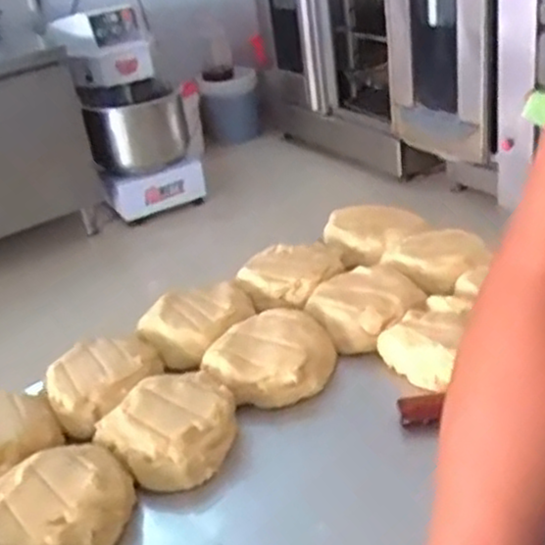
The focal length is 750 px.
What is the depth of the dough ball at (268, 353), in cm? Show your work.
Endpoints: (202, 358), (337, 358)
True size ≈ 15.7 cm
Size in the image = 337 - 202 = 135 px
Distance = focal length * true size / size in the image = 750 * 15.7 / 135 = 87.2 cm
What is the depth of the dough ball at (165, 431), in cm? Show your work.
Endpoints: (226, 386), (134, 479)
True size ≈ 13.9 cm
Size in the image = sqrt((226 - 134)^2 + (479 - 386)^2) = 131 px
Distance = focal length * true size / size in the image = 750 * 13.9 / 131 = 79.6 cm
